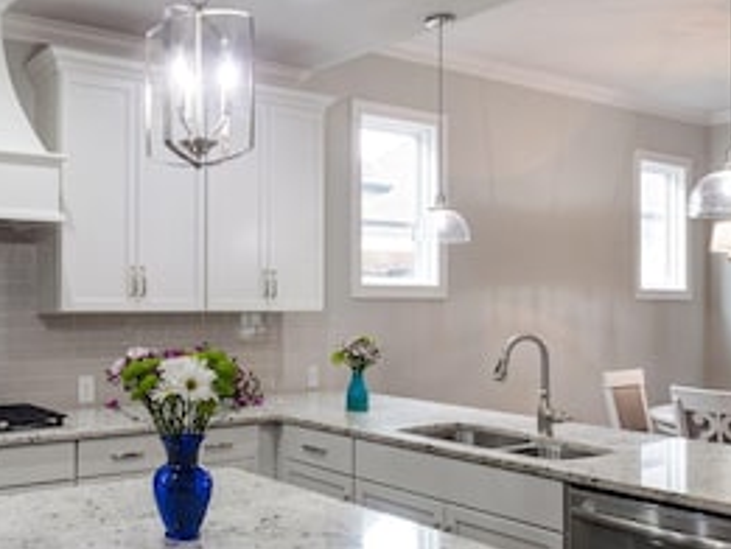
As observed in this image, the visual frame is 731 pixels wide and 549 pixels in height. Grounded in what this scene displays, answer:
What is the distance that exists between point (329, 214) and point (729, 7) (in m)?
2.29

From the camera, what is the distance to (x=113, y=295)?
11.7 feet

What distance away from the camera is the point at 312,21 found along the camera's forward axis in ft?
12.8

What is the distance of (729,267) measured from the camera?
7648 mm

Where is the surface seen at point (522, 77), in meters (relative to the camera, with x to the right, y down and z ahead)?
(0.97, -1.32, 5.96)

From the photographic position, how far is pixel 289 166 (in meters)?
4.27

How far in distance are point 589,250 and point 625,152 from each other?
2.99ft

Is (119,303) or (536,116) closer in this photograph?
(119,303)

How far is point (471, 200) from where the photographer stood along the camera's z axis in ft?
18.5

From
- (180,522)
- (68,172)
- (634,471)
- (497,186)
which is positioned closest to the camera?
(180,522)

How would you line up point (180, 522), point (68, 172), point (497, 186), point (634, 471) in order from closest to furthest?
1. point (180, 522)
2. point (634, 471)
3. point (68, 172)
4. point (497, 186)

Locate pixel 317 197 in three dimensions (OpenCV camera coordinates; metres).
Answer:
(-0.28, -0.40, 4.41)

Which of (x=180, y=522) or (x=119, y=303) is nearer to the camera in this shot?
(x=180, y=522)

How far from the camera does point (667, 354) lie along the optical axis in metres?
7.24

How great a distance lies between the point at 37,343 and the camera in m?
3.60

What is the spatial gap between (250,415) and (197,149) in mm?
2135

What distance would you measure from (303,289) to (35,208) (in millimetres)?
1584

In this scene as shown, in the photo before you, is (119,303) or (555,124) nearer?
(119,303)

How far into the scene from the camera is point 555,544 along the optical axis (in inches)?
110

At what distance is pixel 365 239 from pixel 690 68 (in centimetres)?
258

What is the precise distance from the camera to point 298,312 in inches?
176

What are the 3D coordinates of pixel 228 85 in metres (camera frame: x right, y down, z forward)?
(-0.31, -0.43, 1.85)

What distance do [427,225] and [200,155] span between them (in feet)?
8.95
